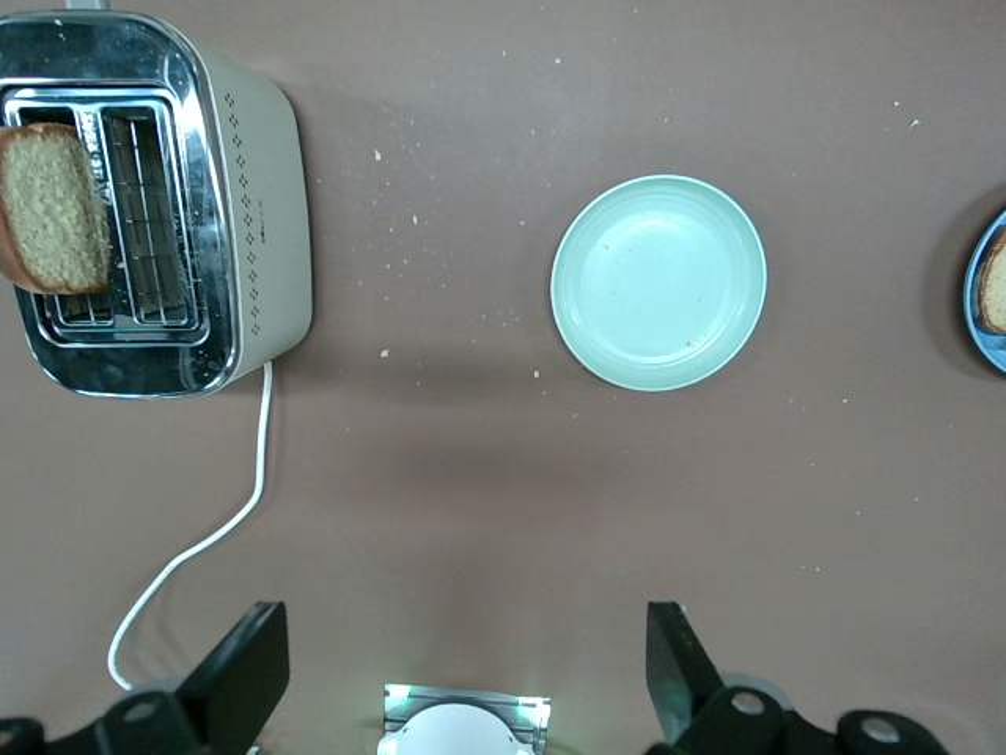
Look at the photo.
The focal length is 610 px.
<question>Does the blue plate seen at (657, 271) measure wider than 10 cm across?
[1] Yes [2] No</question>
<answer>1</answer>
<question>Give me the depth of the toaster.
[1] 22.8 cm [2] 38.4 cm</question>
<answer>2</answer>
